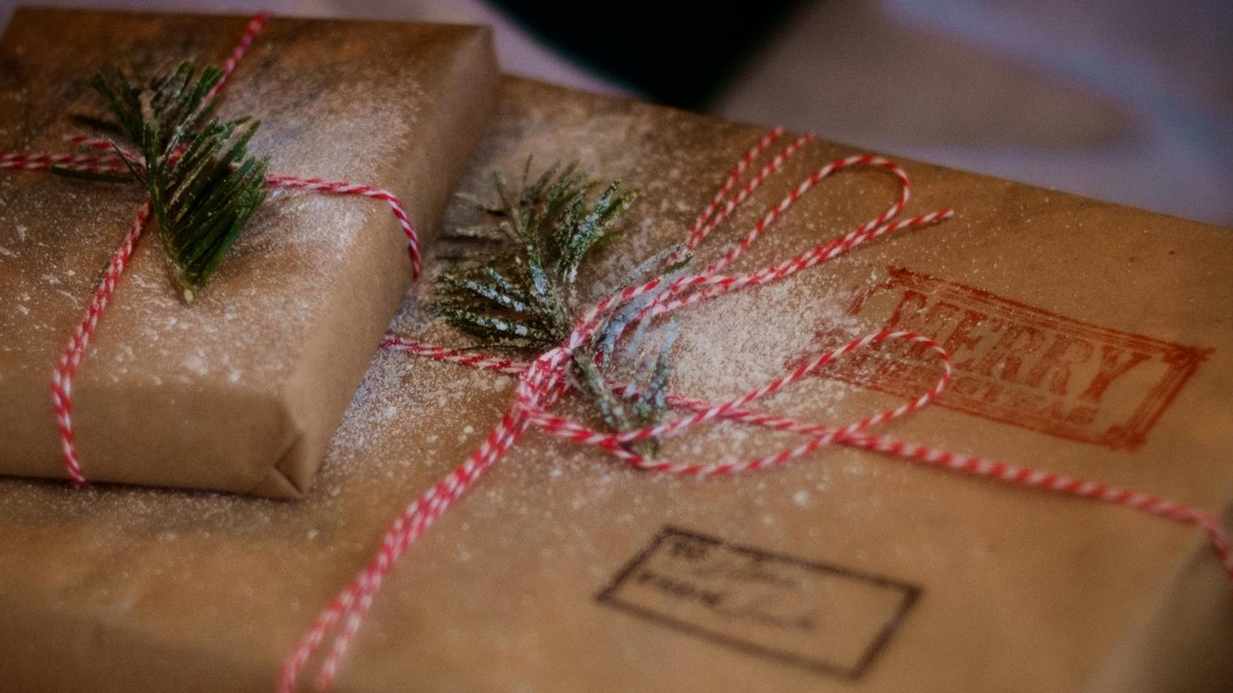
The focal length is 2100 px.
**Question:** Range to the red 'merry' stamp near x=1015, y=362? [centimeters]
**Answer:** About 38.0 cm.

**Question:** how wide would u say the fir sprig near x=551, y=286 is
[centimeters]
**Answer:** About 4.0 cm.

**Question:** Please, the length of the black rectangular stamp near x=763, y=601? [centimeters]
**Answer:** About 4.7 cm.

